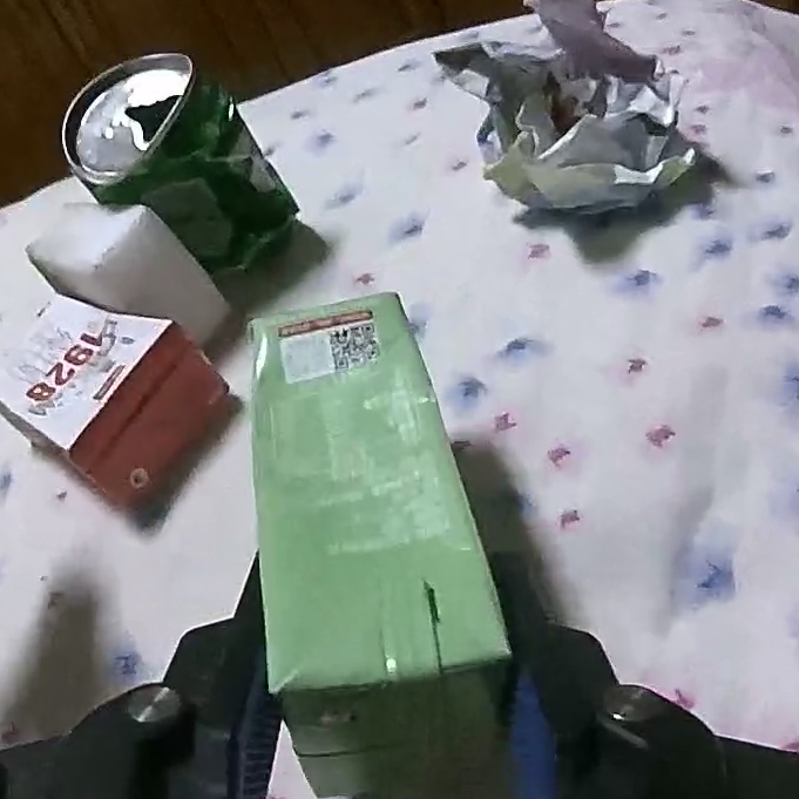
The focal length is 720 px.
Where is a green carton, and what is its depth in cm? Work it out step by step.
Location: (367, 506)
Opposite edges: (262, 583), (479, 535)
Size in pixels = sqrt((479 - 262)^2 + (583 - 535)^2) = 222 px
Real size ≈ 3.2 cm
Distance = focal length * real size / size in pixels = 720 * 3.2 / 222 = 10.4 cm
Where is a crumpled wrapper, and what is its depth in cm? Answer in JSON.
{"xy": [584, 115], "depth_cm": 18.6}
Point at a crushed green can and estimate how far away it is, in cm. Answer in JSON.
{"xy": [182, 166], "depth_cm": 21.4}
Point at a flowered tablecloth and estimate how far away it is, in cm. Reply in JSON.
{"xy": [780, 422], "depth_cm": 13.6}
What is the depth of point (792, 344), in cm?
14.6
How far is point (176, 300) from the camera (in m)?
0.222
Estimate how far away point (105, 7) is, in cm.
116.2
